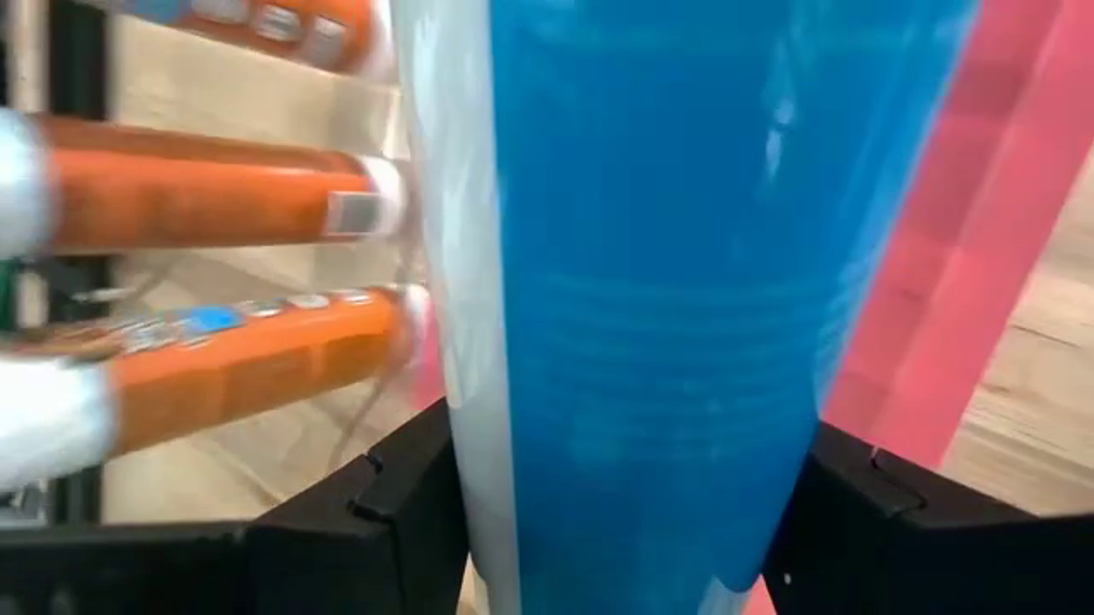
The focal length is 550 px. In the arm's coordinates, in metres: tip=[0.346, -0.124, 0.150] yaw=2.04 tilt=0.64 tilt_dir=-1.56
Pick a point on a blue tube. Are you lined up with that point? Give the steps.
Blue tube: pixel (684, 257)
Going straight down, the gripper lands at: (776, 324)
Offset right in the picture ≈ 0.031 m (measured parallel to the ground, though from here the point appears left of the landing spot)
Offset up in the picture ≈ 0.028 m
Picture right, in the arm's axes = (cos(yaw), sin(yaw)) = (cos(2.04), sin(2.04)) = (-0.452, 0.892)
Picture up, in the arm's axes = (-sin(yaw), cos(yaw)) = (-0.892, -0.452)
Move = offset right * picture right + offset up * picture up = 0.031 * (-0.452, 0.892) + 0.028 * (-0.892, -0.452) = (-0.039, 0.015) m
Goal = tip + move = (0.346, -0.124) + (-0.039, 0.015) = (0.307, -0.109) m
Distance to move = sqrt((-0.039)^2 + 0.015^2) = 0.042 m
Lined up (within 0.02 m)? 0.042 >= 0.02, so no
